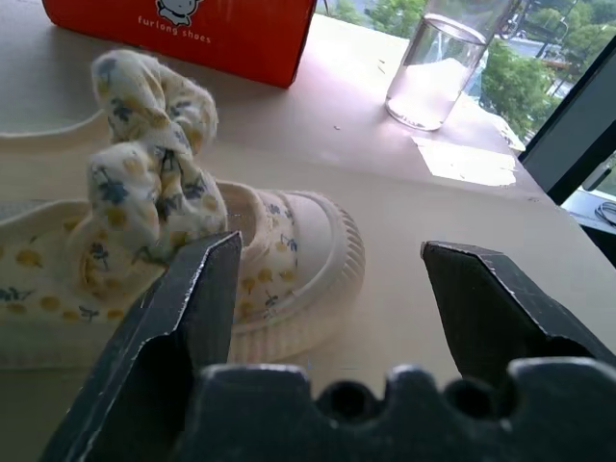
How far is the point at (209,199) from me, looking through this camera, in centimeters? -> 10.4 cm
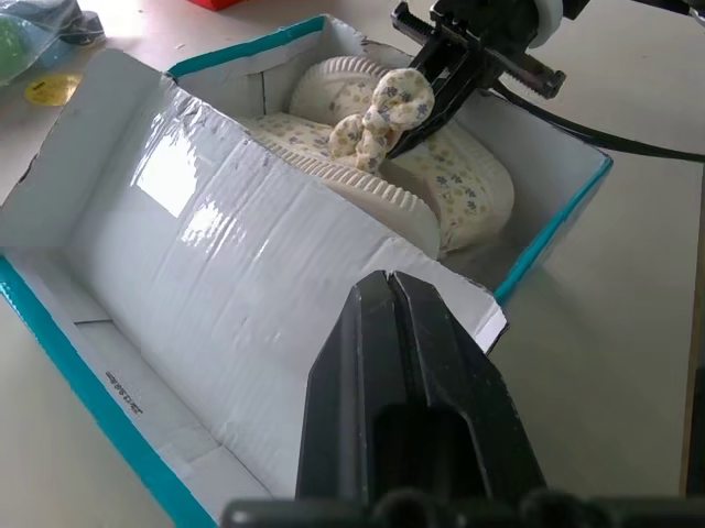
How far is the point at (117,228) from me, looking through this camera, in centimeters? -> 22.3 cm
